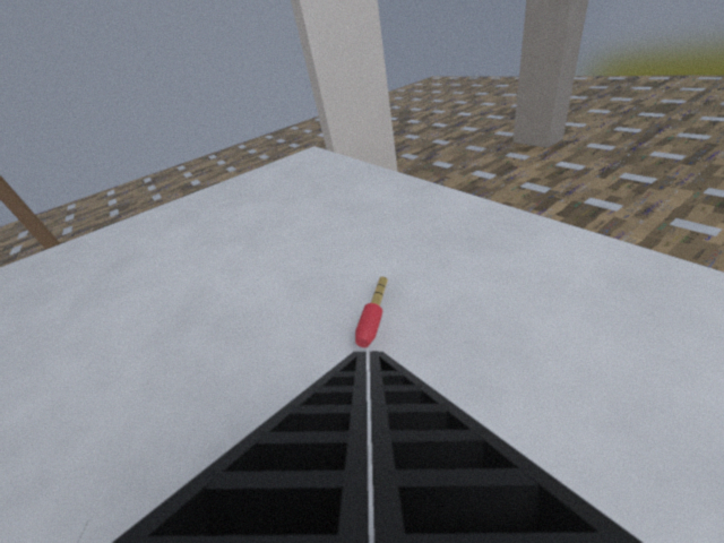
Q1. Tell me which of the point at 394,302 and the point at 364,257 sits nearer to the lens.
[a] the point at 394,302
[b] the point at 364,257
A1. a

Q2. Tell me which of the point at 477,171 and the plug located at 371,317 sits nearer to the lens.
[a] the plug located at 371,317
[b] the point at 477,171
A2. a

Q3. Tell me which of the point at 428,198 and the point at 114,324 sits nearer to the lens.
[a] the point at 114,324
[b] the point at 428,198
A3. a

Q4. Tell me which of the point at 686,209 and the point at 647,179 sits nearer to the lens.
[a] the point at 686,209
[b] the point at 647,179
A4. a

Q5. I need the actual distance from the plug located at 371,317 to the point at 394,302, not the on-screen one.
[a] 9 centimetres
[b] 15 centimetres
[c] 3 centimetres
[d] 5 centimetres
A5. c

